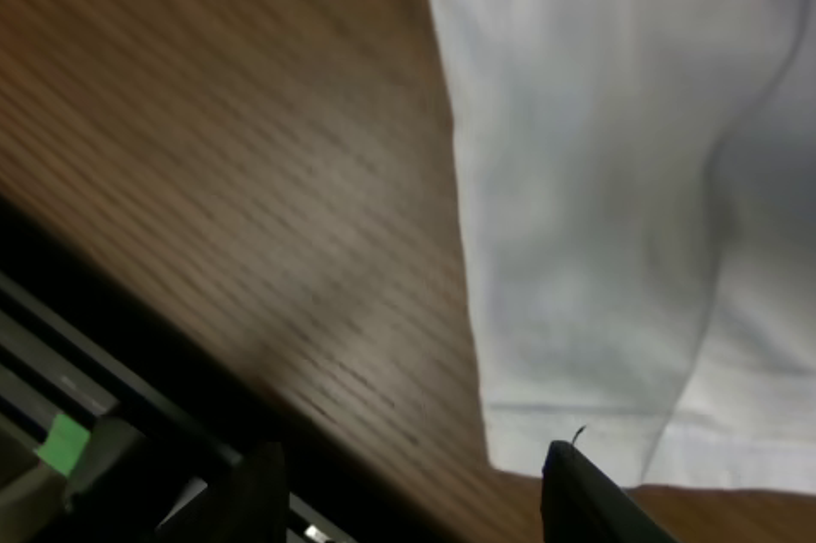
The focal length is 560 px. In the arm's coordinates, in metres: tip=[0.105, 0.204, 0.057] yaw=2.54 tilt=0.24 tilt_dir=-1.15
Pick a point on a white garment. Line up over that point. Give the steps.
White garment: pixel (714, 120)
Spot straight below the gripper: (468, 331)
Offset right in the picture ~ 0.057 m
Offset up in the picture ~ 0.060 m
Picture right, in the arm's axes = (cos(yaw), sin(yaw)) = (cos(2.54), sin(2.54)) = (-0.824, 0.566)
Picture up, in the arm's axes = (-sin(yaw), cos(yaw)) = (-0.566, -0.824)
Move = offset right * picture right + offset up * picture up = 0.057 * (-0.824, 0.566) + 0.060 * (-0.566, -0.824) = (-0.081, -0.017) m
Target = tip + move = (0.105, 0.204) + (-0.081, -0.017) = (0.024, 0.187) m
Length of the move = sqrt((-0.081)**2 + (-0.017)**2) = 0.083 m
Lined up before the move (within 0.02 m)? 0.083 >= 0.02, so no
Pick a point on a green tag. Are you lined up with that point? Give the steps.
Green tag: pixel (66, 444)
Spot straight below the gripper: (468, 331)
Offset right in the picture ~ -0.134 m
Offset up in the picture ~ -0.048 m
Picture right, in the arm's axes = (cos(yaw), sin(yaw)) = (cos(2.54), sin(2.54)) = (-0.824, 0.566)
Picture up, in the arm's axes = (-sin(yaw), cos(yaw)) = (-0.566, -0.824)
Move = offset right * picture right + offset up * picture up = -0.134 * (-0.824, 0.566) + (-0.048) * (-0.566, -0.824) = (0.138, -0.036) m
Target = tip + move = (0.105, 0.204) + (0.138, -0.036) = (0.243, 0.168) m
Length of the move = sqrt(0.138**2 + (-0.036)**2) = 0.143 m
Lined up (within 0.02 m)? 0.143 >= 0.02, so no
